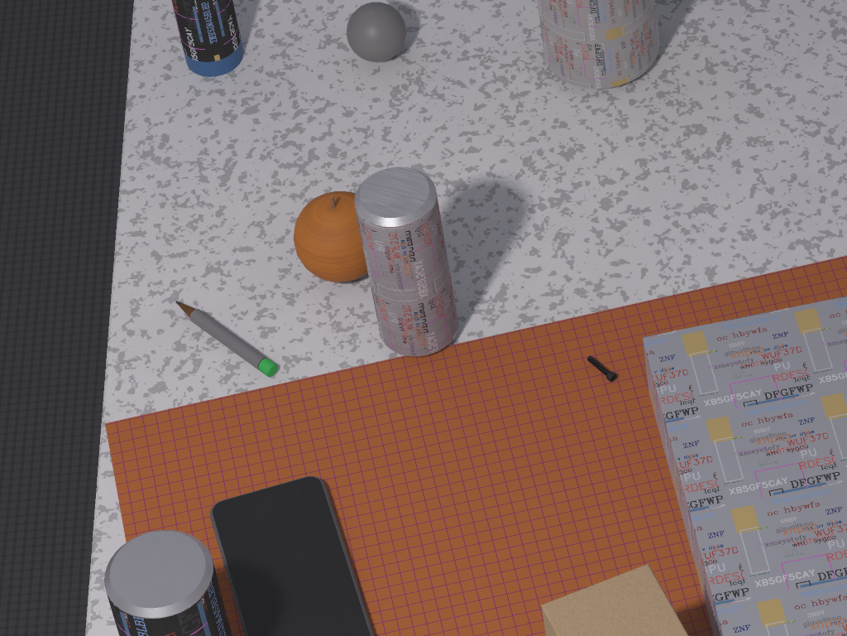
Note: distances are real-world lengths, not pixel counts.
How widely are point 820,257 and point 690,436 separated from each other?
22.6 centimetres

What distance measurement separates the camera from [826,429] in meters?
2.29

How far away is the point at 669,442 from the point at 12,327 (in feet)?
4.55

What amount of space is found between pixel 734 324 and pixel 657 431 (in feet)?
0.29

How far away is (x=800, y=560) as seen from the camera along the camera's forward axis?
222.8cm

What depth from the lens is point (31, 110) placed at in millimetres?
3784

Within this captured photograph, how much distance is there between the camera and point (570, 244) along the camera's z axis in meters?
2.50

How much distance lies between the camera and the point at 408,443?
94.57 inches

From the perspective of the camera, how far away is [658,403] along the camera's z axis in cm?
233.8

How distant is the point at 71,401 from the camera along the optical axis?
3512 mm

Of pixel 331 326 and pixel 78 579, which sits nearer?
pixel 331 326

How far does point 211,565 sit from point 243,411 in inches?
9.91

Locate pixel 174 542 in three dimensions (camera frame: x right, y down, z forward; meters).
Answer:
(-0.149, 0.134, 2.213)

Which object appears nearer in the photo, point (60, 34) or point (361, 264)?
point (361, 264)

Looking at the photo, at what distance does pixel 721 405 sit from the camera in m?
2.32

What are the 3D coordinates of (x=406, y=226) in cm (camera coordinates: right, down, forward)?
(-1.1, -5.8, 235.4)

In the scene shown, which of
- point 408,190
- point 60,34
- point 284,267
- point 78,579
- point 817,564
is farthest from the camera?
point 60,34
